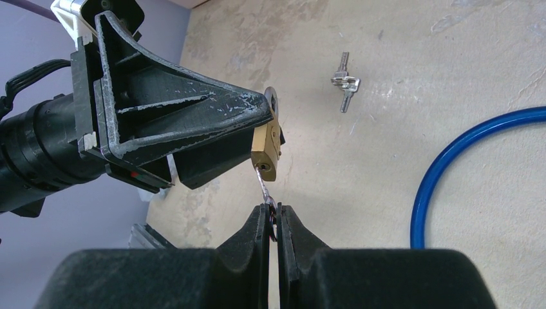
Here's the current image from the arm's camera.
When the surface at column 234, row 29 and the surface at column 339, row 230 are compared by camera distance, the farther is the surface at column 234, row 29.
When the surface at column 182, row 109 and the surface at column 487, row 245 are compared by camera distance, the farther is the surface at column 487, row 245.
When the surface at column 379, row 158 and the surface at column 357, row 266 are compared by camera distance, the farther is the surface at column 379, row 158.
